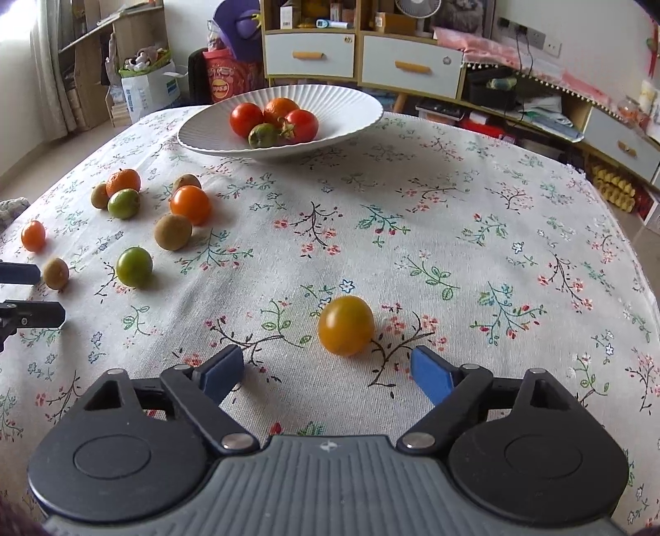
(1) What's the distance from my viewpoint to point (439, 344) in cm? Tell me briefly.
Solution: Estimated at 16.0 centimeters.
(2) Going by depth from the camera, is point (133, 357) the nearer one relative to point (546, 287)?
Solution: Yep
(3) For the log: distance between point (281, 469) and point (397, 349) in cm? Tell me briefly.
Solution: ~12.0 centimeters
(4) What's the distance between point (439, 344) and point (546, 287) in cm? Tell me briefly.
Solution: 10.4 centimeters or so.
